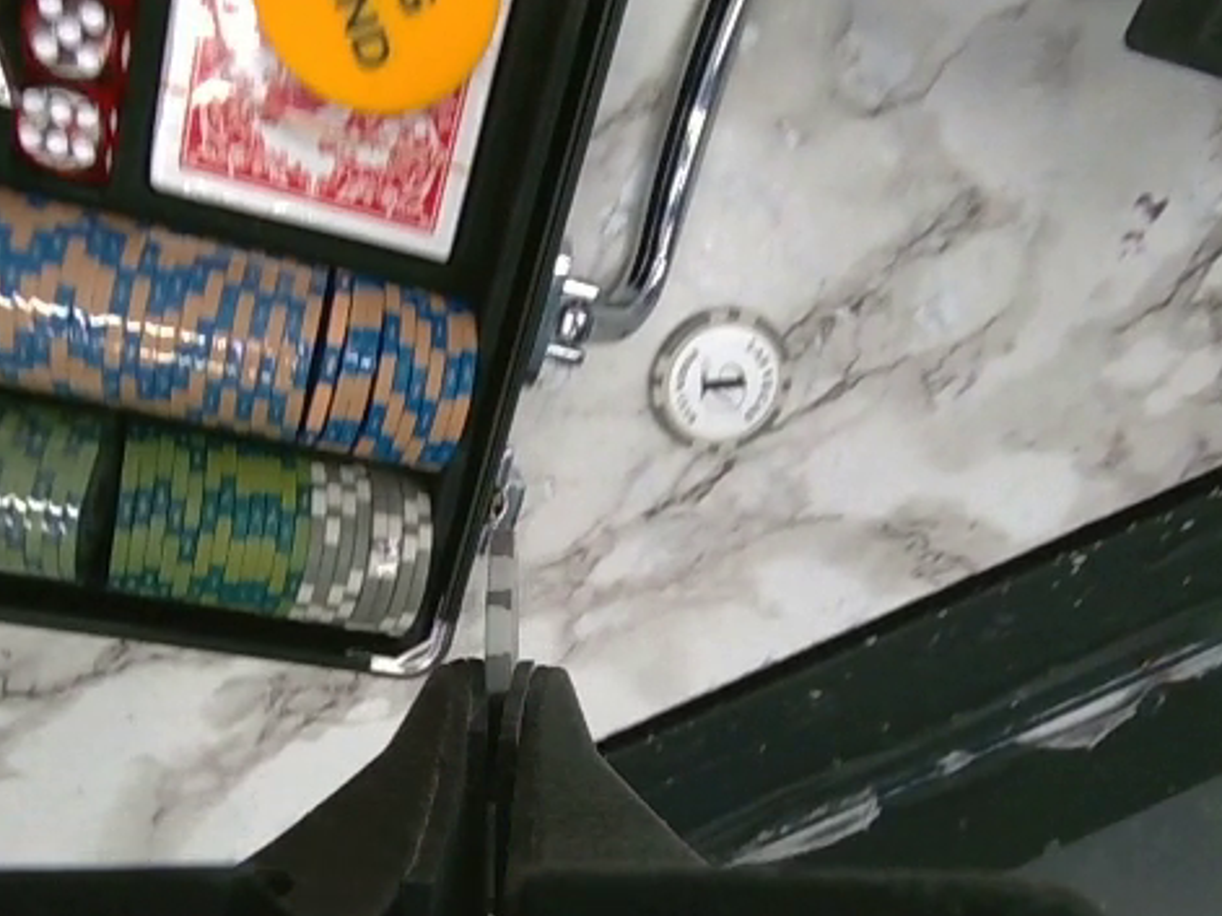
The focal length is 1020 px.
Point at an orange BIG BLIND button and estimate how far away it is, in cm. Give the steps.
Pixel: (380, 11)
Opposite edges: (260, 18), (496, 18)
Size in pixels = 496 - 260 = 236 px
True size: about 4.6 cm
Distance from the camera = focal length * true size / size in pixels = 1020 * 4.6 / 236 = 19.9 cm
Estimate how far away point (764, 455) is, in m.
0.294
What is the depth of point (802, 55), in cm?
25.1
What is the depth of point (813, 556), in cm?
31.2
